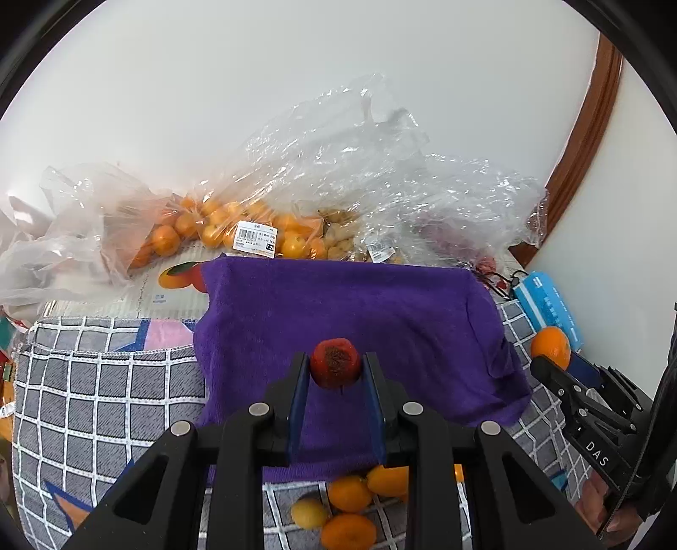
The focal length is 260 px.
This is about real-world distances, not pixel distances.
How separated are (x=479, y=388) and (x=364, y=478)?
0.178 m

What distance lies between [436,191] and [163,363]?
1.164ft

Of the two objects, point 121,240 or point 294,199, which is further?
point 294,199

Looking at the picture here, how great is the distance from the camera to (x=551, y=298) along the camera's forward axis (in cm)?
31.6

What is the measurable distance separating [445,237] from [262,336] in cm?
25.7

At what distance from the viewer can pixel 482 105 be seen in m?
0.292

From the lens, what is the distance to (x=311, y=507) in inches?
5.64

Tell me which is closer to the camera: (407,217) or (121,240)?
(121,240)

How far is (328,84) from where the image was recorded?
0.255 m

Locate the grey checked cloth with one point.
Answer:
[106, 402]

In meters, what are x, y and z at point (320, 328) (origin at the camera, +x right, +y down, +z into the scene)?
(-0.013, 0.035, 0.268)

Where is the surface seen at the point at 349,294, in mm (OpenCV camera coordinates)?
(19, 1, 304)

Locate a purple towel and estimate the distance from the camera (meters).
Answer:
(347, 313), 0.289 meters

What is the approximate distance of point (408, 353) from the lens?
0.886 ft

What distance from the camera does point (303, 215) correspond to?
1.057ft

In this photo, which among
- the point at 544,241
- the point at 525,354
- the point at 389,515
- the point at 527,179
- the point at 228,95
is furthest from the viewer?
the point at 544,241

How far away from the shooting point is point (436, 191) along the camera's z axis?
0.285m

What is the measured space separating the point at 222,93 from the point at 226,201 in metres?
0.148

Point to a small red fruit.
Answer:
(335, 367)

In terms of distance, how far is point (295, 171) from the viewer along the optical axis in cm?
28.6
